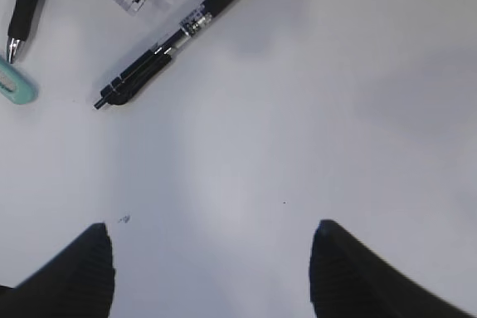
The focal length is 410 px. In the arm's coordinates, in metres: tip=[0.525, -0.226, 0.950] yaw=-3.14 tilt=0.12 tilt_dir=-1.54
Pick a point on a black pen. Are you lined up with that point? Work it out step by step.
Black pen: at (174, 38)
Spot straight below the gripper: (205, 115)
Gap right in the picture ~ -0.019 m
Gap up in the picture ~ 0.049 m
Picture right, in the arm's axes = (cos(yaw), sin(yaw)) = (cos(-3.14), sin(-3.14)) = (-1.000, -0.002)
Picture up, in the arm's axes = (-sin(yaw), cos(yaw)) = (0.002, -1.000)
Move = gap right * picture right + gap up * picture up = -0.019 * (-1.000, -0.002) + 0.049 * (0.002, -1.000) = (0.019, -0.049) m
New position = tip + move = (0.525, -0.226) + (0.019, -0.049) = (0.544, -0.275) m
Distance to move = sqrt(0.019**2 + (-0.049)**2) = 0.053 m
Lined up (within 0.02 m)? 0.053 >= 0.02, so no
